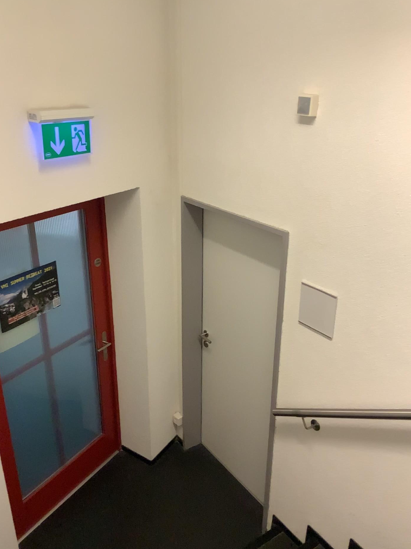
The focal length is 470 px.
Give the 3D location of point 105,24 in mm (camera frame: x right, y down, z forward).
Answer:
(-493, -1226, 2307)

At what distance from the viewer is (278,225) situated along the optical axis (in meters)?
2.33

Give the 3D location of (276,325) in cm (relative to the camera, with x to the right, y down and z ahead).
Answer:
(40, 29, 269)

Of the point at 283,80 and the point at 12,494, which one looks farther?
the point at 12,494

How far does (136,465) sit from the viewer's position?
3576 mm

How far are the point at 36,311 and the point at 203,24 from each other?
71.8 inches

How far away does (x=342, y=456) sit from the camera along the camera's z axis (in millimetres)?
2316

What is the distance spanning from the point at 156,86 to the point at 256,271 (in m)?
1.23

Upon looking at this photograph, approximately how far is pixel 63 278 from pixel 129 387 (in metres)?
0.91

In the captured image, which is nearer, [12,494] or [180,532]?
[12,494]

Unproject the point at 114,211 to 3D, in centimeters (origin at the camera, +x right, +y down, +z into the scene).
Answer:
(-58, -40, 302)

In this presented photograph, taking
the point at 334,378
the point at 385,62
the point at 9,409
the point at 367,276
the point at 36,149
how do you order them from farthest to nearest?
the point at 9,409
the point at 334,378
the point at 36,149
the point at 367,276
the point at 385,62

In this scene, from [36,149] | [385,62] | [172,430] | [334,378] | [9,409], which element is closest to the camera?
[385,62]

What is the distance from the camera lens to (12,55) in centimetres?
192

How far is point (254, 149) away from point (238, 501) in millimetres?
2342

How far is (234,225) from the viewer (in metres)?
2.86

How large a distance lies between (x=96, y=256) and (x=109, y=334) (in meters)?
0.58

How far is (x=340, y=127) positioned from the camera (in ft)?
6.29

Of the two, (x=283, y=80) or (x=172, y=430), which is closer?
(x=283, y=80)

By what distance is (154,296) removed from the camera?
317 centimetres

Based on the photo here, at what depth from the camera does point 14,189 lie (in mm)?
2065

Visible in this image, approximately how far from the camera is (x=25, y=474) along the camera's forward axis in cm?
305

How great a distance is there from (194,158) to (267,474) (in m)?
1.93
